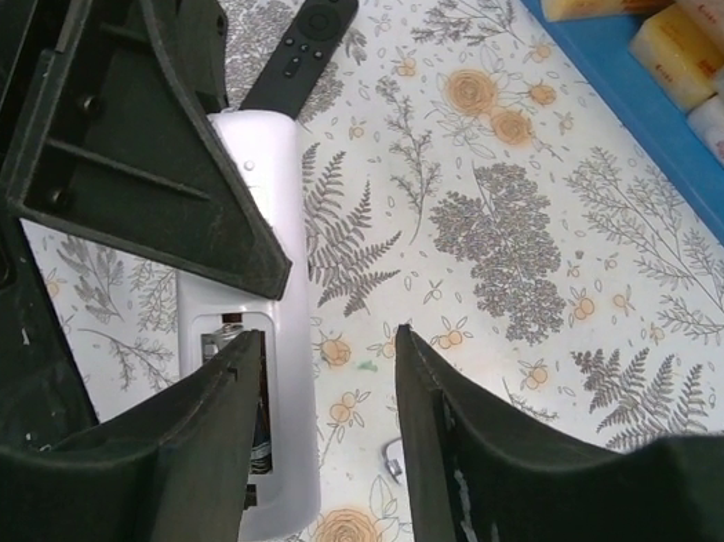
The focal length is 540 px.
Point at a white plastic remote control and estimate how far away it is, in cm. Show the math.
Position in the image: (259, 139)
Endpoints: (180, 330), (309, 322)
Apparent span = √((309 − 180)² + (330 − 322)²) = 129 px
True span ≈ 4.2 cm
Distance from the camera = focal length × true span / apparent span = 540 × 4.2 / 129 = 17.6 cm
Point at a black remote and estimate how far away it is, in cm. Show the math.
Position in the image: (284, 84)
Endpoints: (281, 43), (324, 68)
Apparent span = √((324 − 281)² + (68 − 43)²) = 50 px
True span ≈ 3.8 cm
Distance from the camera = focal length × true span / apparent span = 540 × 3.8 / 50 = 41.0 cm
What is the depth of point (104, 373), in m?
0.35
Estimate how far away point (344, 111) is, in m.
0.40
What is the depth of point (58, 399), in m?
0.35
